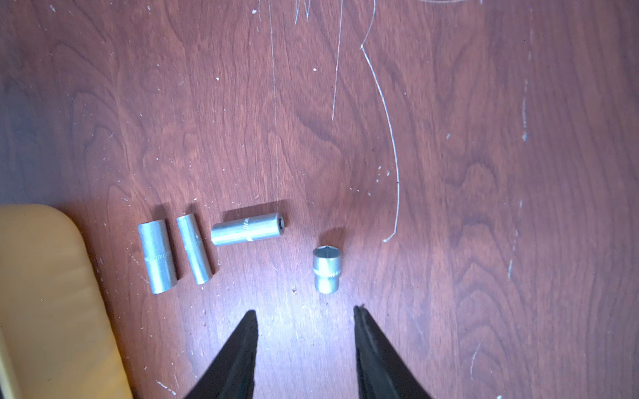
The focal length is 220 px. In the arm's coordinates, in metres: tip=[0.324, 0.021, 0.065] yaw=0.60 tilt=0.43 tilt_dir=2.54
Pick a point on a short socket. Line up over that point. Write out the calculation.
Short socket: at (327, 255)
Where the gripper would land: (323, 283)
Gap right in the picture ≈ 0.002 m
Gap up in the picture ≈ 0.016 m
Picture right, in the arm's axes = (cos(yaw), sin(yaw)) = (cos(0.60), sin(0.60)) = (0.825, 0.565)
Picture up, in the arm's axes = (-sin(yaw), cos(yaw)) = (-0.565, 0.825)
Move = gap right * picture right + gap up * picture up = 0.002 * (0.825, 0.565) + 0.016 * (-0.565, 0.825) = (-0.007, 0.014) m
New position = tip + move = (0.324, 0.021) + (-0.007, 0.014) = (0.317, 0.035) m
Length of the move = sqrt((-0.007)^2 + 0.014^2) = 0.016 m
Lined up already (within 0.02 m)? 0.016 < 0.02, so yes
